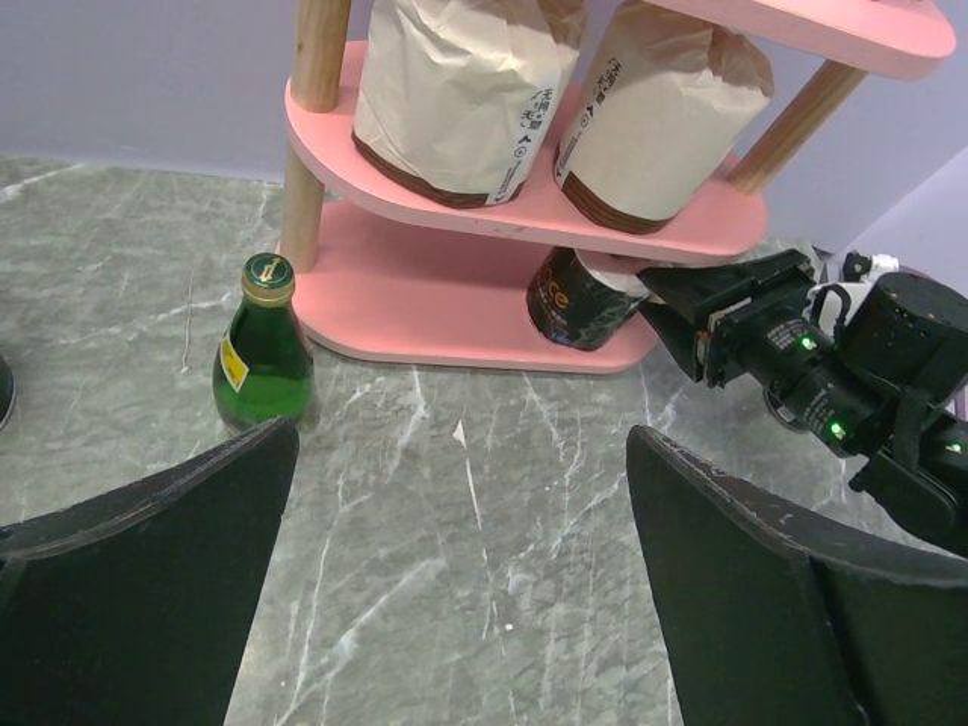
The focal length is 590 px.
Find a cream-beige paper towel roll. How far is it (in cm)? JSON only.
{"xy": [676, 83], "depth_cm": 33.9}
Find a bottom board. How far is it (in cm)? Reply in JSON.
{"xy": [395, 294], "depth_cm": 54.1}
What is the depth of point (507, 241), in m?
0.623
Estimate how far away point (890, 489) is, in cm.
35.6
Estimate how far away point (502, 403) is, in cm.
55.3
